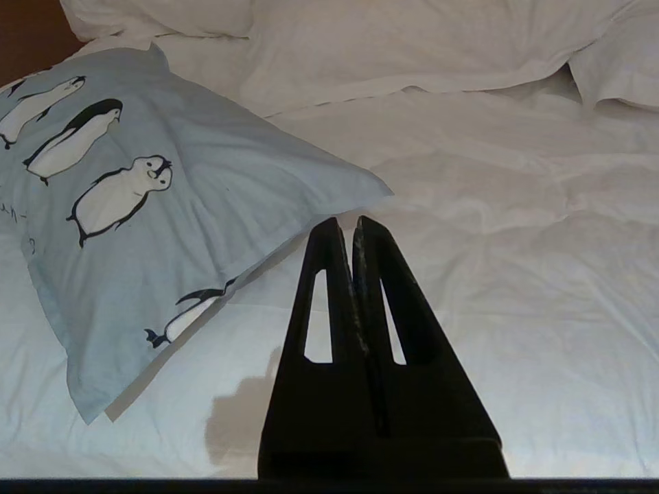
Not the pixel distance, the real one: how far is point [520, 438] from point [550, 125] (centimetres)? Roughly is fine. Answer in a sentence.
A straight line from point [520, 438] to point [550, 125] would be 58 centimetres long.
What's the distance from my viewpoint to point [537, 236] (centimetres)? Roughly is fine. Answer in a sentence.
The camera is separated from point [537, 236] by 58 centimetres.
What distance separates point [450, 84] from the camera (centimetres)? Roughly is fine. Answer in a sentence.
Point [450, 84] is at a depth of 85 centimetres.
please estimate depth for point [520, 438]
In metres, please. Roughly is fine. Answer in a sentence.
Measured from the camera, point [520, 438] is 0.40 metres away.
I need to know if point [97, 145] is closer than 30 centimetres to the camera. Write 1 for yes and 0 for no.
0
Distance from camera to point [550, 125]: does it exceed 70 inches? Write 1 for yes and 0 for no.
0
